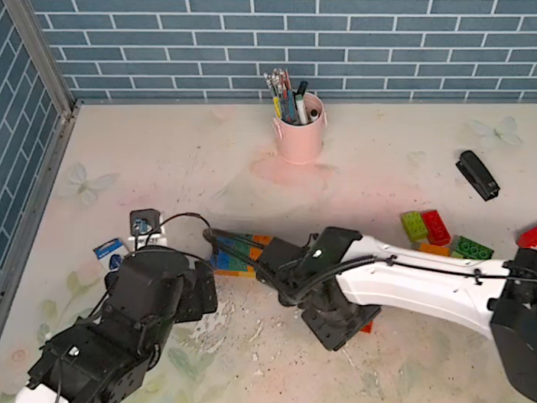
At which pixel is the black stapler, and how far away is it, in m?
(486, 188), 1.067 m
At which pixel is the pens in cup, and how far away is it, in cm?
(295, 113), 106.9 cm
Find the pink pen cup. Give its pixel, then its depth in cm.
(300, 143), 108.9 cm
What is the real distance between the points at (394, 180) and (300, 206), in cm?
19.5
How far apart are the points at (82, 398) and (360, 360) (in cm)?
48.7
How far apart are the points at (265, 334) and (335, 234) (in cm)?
32.8
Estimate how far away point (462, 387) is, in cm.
85.9
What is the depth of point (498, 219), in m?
1.049
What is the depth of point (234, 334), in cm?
90.4
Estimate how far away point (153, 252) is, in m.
0.594
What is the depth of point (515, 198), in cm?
108.7
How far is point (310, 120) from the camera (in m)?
1.062
